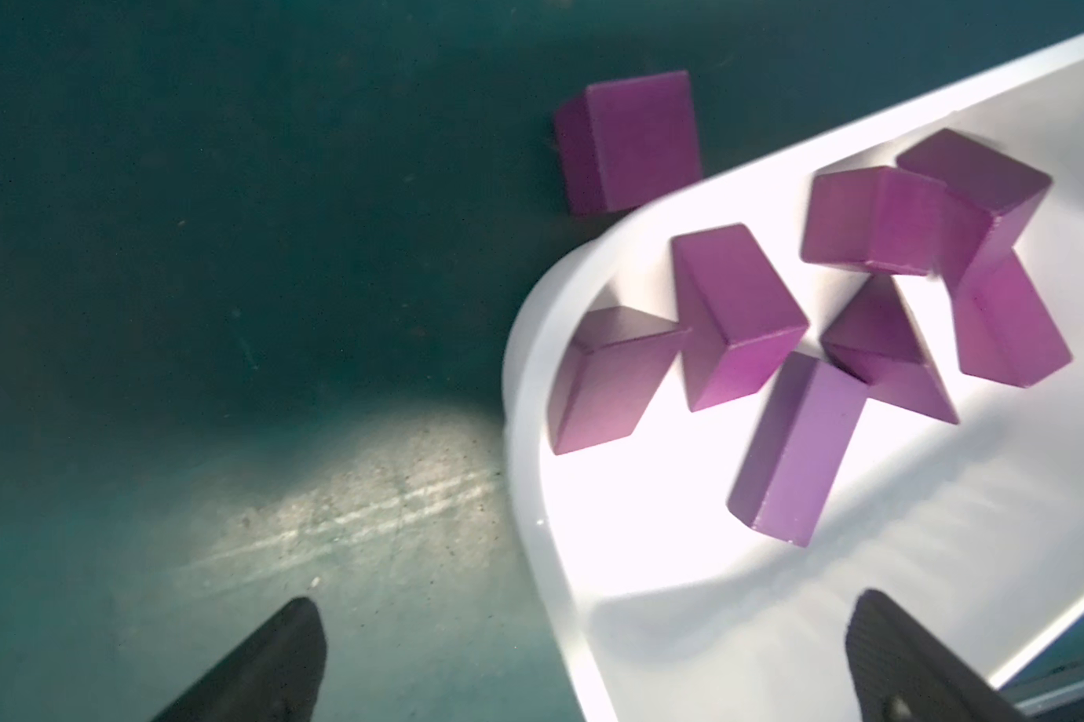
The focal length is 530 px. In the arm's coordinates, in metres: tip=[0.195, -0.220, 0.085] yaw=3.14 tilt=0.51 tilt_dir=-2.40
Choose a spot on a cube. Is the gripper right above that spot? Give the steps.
Cube: pixel (737, 308)
Spot straight below the gripper: (574, 589)
Offset right in the image ≈ 0.066 m
Offset up in the image ≈ 0.041 m
Image right, in the arm's axes = (cos(yaw), sin(yaw)) = (cos(3.14), sin(3.14)) = (-1.000, 0.002)
Image up, in the arm's axes = (-sin(yaw), cos(yaw)) = (-0.002, -1.000)
Move = offset right × image right + offset up × image up = 0.066 × (-1.000, 0.002) + 0.041 × (-0.002, -1.000) = (-0.066, -0.041) m
Target = tip + move = (0.195, -0.220) + (-0.066, -0.041) = (0.129, -0.261) m
Distance to move = √((-0.066)² + (-0.041)²) = 0.078 m
Lined up (within 0.02 m)? 0.078 ≥ 0.02, so no
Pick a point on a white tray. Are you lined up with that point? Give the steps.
White tray: pixel (998, 517)
Spot straight below the gripper: (574, 589)
Offset right in the image ≈ 0.185 m
Offset up in the image ≈ -0.040 m, after correcting for the viewing angle (in raw pixels, the point is above the landing spot)
Image right, in the arm's axes = (cos(yaw), sin(yaw)) = (cos(3.14), sin(3.14)) = (-1.000, 0.002)
Image up, in the arm's axes = (-sin(yaw), cos(yaw)) = (-0.002, -1.000)
Move = offset right × image right + offset up × image up = 0.185 × (-1.000, 0.002) + (-0.040) × (-0.002, -1.000) = (-0.185, 0.040) m
Target = tip + move = (0.195, -0.220) + (-0.185, 0.040) = (0.010, -0.180) m
Distance to move = √((-0.185)² + 0.040²) = 0.189 m
Lined up (within 0.02 m)? 0.189 ≥ 0.02, so no
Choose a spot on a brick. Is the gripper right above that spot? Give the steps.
Brick: pixel (805, 429)
Spot straight below the gripper: (574, 589)
Offset right in the image ≈ 0.103 m
Offset up in the image ≈ -0.002 m
Image right, in the arm's axes = (cos(yaw), sin(yaw)) = (cos(3.14), sin(3.14)) = (-1.000, 0.002)
Image up, in the arm's axes = (-sin(yaw), cos(yaw)) = (-0.002, -1.000)
Move = offset right × image right + offset up × image up = 0.103 × (-1.000, 0.002) + (-0.002) × (-0.002, -1.000) = (-0.103, 0.002) m
Target = tip + move = (0.195, -0.220) + (-0.103, 0.002) = (0.092, -0.218) m
Distance to move = √((-0.103)² + 0.002²) = 0.103 m
Lined up (within 0.02 m)? 0.103 ≥ 0.02, so no
